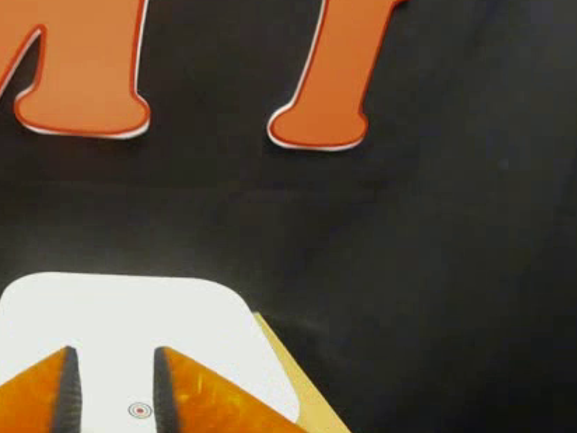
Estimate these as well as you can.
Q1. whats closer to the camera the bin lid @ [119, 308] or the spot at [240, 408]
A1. That's the spot at [240, 408].

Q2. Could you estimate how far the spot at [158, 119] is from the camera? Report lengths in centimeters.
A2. Close to 45.2 centimeters.

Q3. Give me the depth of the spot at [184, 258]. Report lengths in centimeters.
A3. 60.3 centimeters, roughly.

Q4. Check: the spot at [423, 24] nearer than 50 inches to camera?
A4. Yes.

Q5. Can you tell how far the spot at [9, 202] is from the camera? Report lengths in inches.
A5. About 17.2 inches from the camera.

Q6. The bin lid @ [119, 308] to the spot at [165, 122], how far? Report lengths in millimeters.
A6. Just about 241 millimeters.

